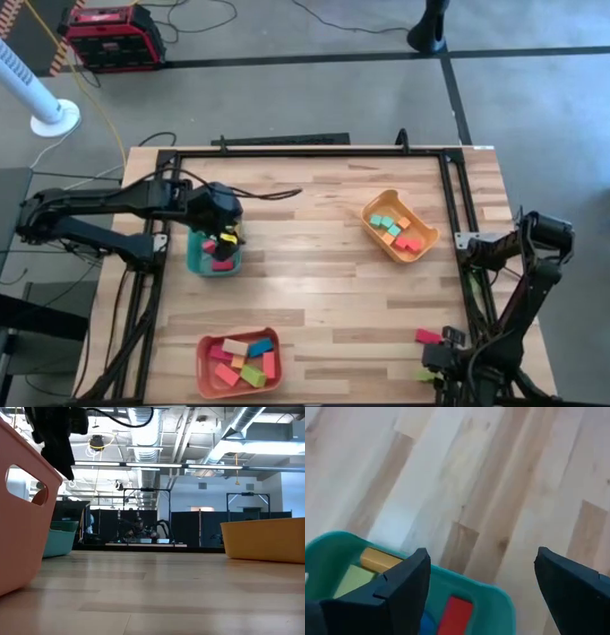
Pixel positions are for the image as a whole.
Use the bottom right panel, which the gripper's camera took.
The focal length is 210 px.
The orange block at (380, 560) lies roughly 15.8 centimetres from the fingertips.
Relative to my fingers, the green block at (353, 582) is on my left.
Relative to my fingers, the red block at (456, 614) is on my left.
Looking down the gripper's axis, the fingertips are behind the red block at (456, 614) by 9.8 centimetres.
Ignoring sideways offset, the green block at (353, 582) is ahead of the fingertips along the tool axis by 9.9 centimetres.
